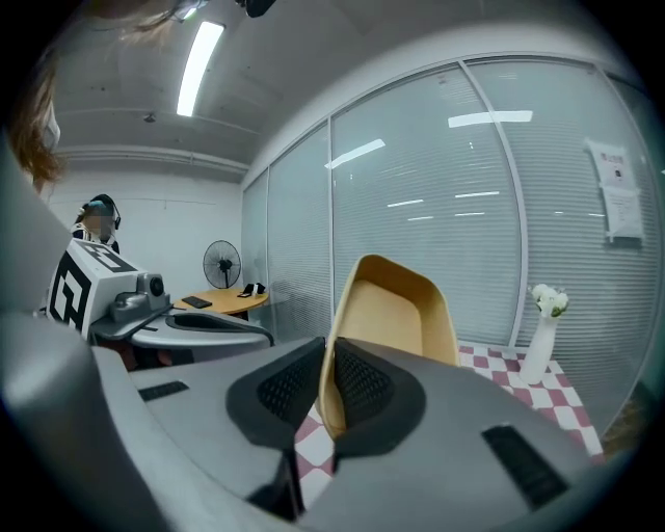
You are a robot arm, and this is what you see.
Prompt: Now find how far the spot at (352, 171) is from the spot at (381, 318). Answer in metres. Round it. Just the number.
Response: 1.1

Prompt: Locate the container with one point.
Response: (400, 317)

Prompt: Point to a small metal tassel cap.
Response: Small metal tassel cap not found.

